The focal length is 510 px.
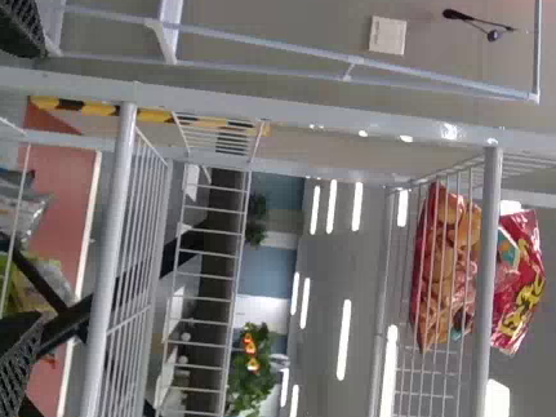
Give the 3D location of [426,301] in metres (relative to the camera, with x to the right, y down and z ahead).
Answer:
(0.144, 0.090, 0.508)

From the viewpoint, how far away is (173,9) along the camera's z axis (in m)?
1.482

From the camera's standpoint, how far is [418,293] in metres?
0.505

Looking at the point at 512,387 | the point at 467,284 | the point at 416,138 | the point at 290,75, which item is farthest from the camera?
the point at 512,387

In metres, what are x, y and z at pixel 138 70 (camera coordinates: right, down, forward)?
(-0.460, -0.456, 1.626)

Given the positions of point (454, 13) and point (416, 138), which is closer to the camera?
point (416, 138)

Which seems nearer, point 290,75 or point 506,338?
point 506,338

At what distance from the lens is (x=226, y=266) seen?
60.3cm

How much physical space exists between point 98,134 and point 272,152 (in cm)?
70.1

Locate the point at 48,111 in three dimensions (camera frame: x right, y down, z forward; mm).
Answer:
(-813, -342, 1728)

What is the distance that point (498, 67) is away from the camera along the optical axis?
1.707m

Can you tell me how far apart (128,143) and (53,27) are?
1473 mm

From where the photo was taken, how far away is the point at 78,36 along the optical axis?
161.3 centimetres

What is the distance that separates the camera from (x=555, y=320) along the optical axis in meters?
2.399

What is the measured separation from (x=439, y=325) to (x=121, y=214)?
32.8cm

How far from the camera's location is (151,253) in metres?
0.582

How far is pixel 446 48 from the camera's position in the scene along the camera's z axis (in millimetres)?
1703

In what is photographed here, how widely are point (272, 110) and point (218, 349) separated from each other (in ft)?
1.132

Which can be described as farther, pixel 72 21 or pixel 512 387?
pixel 512 387

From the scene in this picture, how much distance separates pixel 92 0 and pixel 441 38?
3.888 ft

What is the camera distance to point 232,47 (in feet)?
5.418

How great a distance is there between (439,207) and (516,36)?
1491 millimetres

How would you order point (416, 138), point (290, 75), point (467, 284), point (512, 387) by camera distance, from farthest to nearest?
point (512, 387)
point (290, 75)
point (467, 284)
point (416, 138)
